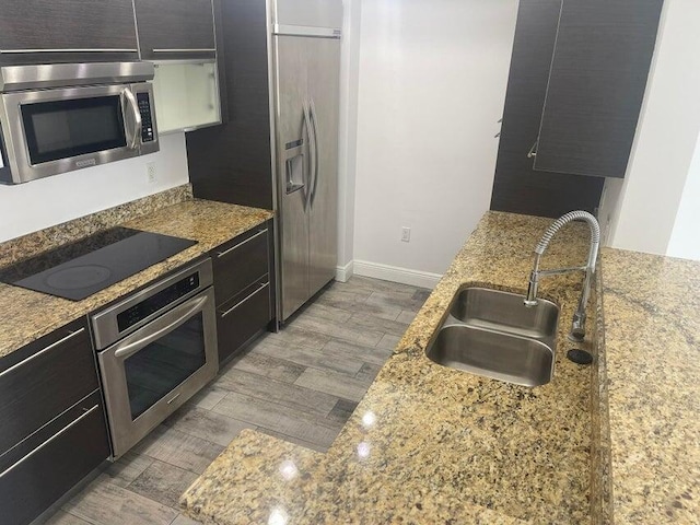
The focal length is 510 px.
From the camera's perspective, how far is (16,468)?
1806 millimetres

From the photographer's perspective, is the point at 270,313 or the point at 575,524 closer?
the point at 575,524

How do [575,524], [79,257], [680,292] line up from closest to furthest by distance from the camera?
[575,524] < [680,292] < [79,257]

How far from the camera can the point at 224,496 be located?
3.51ft

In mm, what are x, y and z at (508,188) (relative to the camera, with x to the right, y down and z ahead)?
(915, -427, 2963)

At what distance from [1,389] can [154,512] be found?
82cm

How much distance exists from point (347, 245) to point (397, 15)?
1.72m

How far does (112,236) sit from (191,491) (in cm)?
185

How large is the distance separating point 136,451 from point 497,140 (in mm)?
2880

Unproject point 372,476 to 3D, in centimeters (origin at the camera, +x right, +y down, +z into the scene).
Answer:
(5, 47, 112)

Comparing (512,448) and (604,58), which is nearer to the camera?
(512,448)

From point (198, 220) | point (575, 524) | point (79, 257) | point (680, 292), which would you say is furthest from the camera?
point (198, 220)

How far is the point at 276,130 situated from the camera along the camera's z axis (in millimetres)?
2953

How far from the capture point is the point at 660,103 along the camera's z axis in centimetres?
161

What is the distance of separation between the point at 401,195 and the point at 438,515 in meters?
3.09

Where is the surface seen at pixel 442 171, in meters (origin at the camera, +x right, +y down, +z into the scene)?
(0.67, -0.67, 3.73)

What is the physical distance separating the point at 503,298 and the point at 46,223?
208 centimetres

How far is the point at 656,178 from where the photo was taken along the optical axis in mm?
1688

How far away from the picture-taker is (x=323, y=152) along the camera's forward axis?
350 cm

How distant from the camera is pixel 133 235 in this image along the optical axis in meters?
2.61

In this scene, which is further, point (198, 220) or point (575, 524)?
point (198, 220)

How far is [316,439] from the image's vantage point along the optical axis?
8.32 feet

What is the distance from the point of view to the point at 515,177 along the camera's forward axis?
9.57 feet
